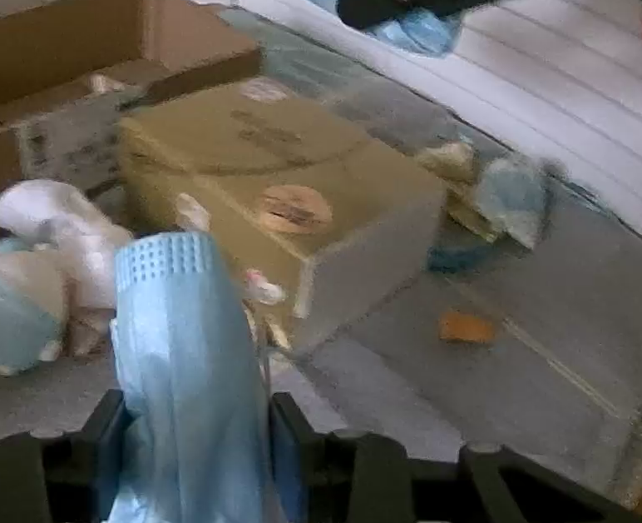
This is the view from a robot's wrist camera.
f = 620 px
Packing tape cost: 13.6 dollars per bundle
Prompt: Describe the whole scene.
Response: A black gripper is in front of a pleated, light blue item, with a cardboard box sitting on a grey surface behind it. Crumpled white and blue items lie around the box, and part of another box is at the upper left. A white wall or panel with horizontal lines runs along the upper right.

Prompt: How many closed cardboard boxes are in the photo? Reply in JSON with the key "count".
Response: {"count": 1}

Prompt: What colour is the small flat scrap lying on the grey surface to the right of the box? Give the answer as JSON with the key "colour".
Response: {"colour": "orange"}

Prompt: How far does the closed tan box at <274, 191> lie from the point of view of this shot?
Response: 25.4cm.

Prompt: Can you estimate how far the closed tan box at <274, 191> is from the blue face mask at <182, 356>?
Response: 13.1cm.

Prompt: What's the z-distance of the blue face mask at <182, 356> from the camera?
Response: 13.3cm.

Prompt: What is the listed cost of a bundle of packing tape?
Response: A bundle of packing tape costs 13.6 dollars.

